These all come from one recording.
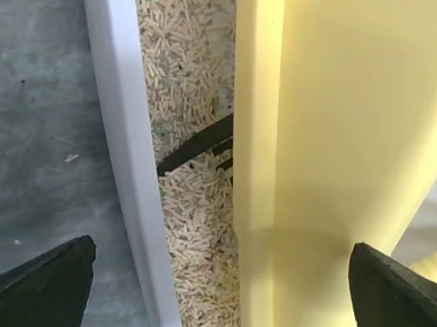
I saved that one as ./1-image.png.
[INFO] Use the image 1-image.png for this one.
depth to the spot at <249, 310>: 18.0 cm.
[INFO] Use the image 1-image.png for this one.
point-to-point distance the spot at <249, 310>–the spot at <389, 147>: 9.0 cm.
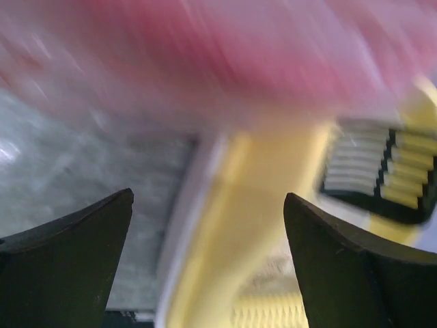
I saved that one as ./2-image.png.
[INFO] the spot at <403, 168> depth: 35.0 cm.
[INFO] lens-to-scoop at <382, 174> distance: 37.5 cm.
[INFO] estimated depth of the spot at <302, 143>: 19.2 cm.
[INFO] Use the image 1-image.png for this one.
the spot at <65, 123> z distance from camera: 20.9 cm.
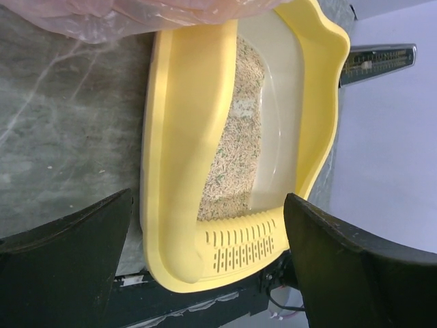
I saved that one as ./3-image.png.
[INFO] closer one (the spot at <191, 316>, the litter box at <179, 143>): The litter box at <179, 143>.
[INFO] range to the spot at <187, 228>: 25.0 cm.
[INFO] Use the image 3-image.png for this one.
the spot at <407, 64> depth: 53.1 cm.
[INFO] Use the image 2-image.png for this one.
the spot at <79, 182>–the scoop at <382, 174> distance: 38.6 cm.
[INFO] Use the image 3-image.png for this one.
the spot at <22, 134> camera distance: 23.4 cm.
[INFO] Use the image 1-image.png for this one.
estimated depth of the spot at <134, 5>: 12.6 cm.
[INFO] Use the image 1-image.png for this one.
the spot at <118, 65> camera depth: 12.6 cm.
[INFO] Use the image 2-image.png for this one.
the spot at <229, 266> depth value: 21.8 cm.
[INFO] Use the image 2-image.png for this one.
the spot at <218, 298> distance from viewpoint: 22.6 cm.
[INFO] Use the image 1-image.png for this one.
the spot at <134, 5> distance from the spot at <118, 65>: 1.7 cm.
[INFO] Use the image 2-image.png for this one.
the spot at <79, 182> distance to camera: 25.5 cm.
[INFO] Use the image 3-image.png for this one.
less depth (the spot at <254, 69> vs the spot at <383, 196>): The spot at <254, 69>.
